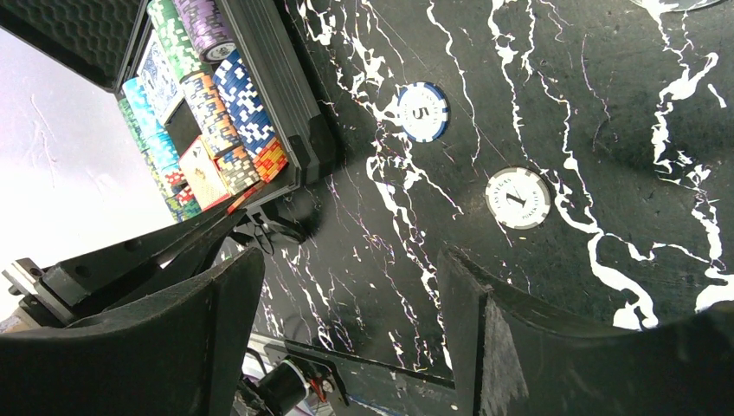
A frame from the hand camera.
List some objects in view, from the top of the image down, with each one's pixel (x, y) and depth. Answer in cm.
- green poker chip stack: [167, 22], 31.3 cm
- purple poker chip stack: [208, 32], 27.9 cm
- blue poker chip stack: [244, 106], 28.7 cm
- white poker chip: [422, 108], 25.0 cm
- light blue chip stack: [142, 110], 43.2 cm
- blue poker chip: [260, 118], 28.9 cm
- green poker chip stack: [136, 132], 47.4 cm
- orange poker chip stack: [219, 136], 32.5 cm
- light blue chip stack: [163, 150], 43.8 cm
- orange poker chip stack: [272, 159], 29.4 cm
- white poker chip: [518, 198], 22.8 cm

